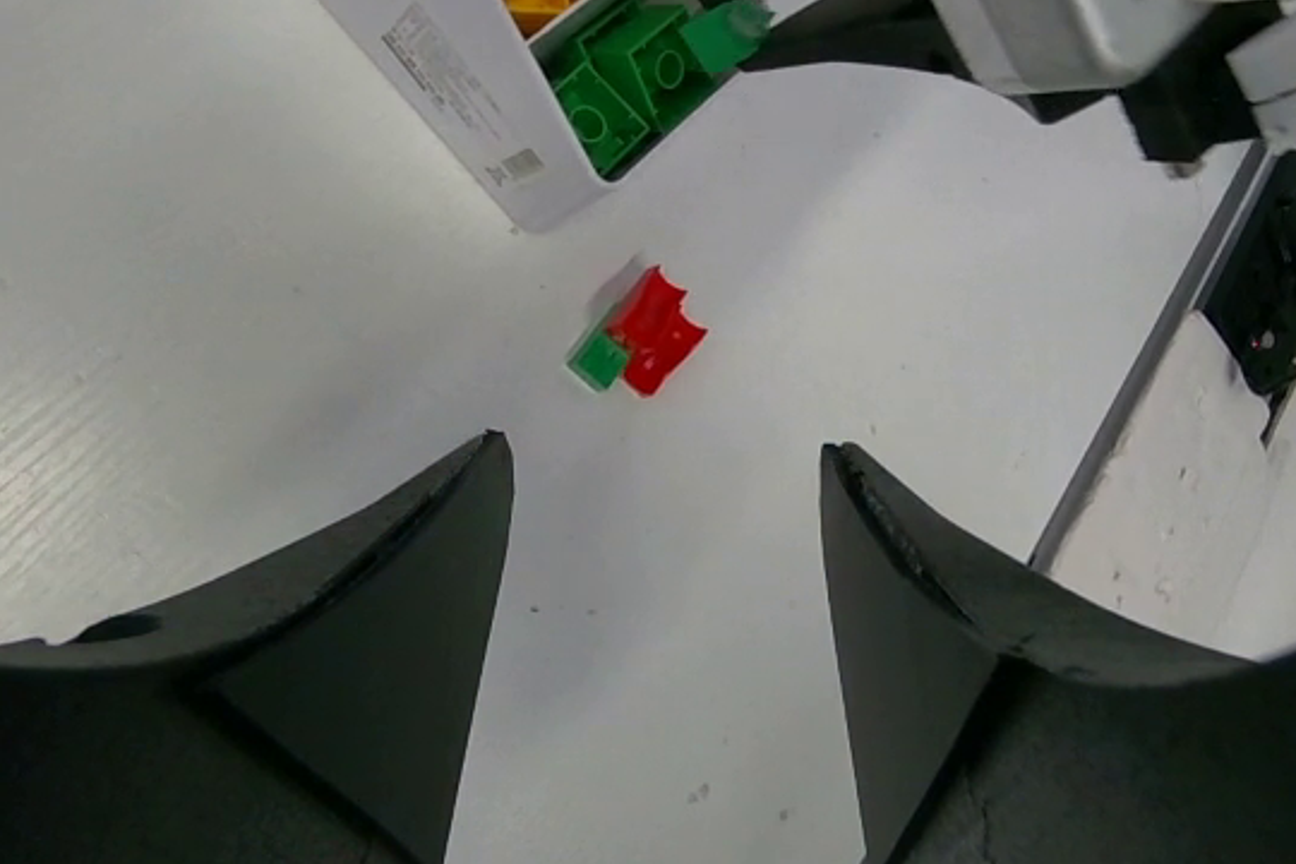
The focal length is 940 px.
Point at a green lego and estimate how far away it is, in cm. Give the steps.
Location: (721, 34)
Endpoints: (696, 54), (767, 9)
Apparent size = √((767 − 696)² + (54 − 9)²) = 84 px
Physical size ≈ 2.5 cm
Distance from the camera = focal length × physical size ÷ apparent size = 940 × 2.5 ÷ 84 = 28.0 cm
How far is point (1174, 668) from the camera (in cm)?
6.4
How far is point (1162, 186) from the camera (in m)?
0.54
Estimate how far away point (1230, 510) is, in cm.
53.1
